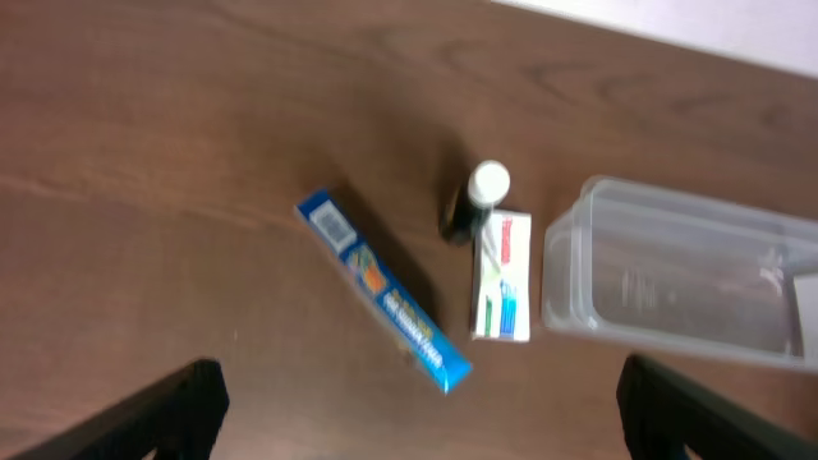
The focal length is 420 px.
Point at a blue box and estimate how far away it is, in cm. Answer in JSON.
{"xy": [396, 308], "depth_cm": 29.0}
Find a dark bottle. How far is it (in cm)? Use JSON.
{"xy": [478, 196], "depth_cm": 32.2}
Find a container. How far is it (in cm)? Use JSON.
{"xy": [674, 266], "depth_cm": 44.9}
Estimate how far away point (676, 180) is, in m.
0.491
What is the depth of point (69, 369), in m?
0.335
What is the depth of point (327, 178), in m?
0.421
